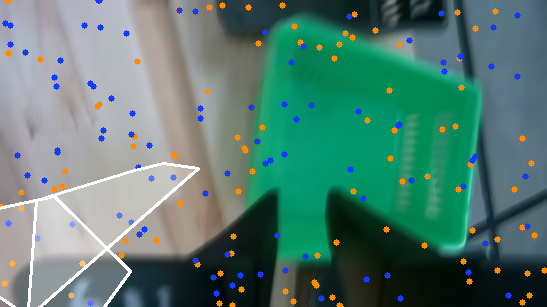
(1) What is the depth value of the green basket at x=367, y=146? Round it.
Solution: 24 centimetres
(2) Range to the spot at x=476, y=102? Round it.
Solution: 20 centimetres
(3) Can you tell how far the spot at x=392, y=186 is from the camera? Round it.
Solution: 25 centimetres
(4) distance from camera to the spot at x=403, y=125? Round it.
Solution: 24 centimetres
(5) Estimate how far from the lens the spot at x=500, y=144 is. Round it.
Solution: 169 centimetres
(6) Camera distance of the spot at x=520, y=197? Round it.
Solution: 177 centimetres
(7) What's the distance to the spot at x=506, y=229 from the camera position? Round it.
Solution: 173 centimetres
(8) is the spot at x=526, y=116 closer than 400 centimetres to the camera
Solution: yes
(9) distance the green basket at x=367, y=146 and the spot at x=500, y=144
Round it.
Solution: 196 centimetres
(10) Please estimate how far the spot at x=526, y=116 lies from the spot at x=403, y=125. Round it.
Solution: 219 centimetres
